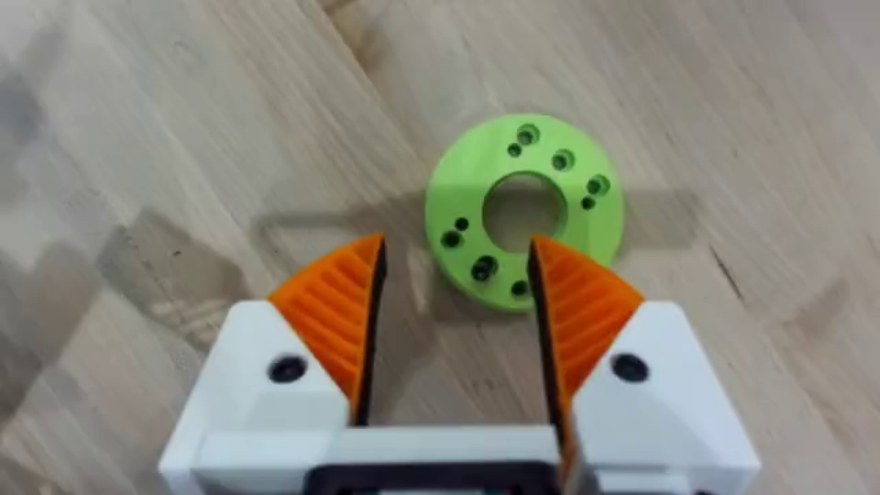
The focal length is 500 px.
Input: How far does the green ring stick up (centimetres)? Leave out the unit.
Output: 2.1
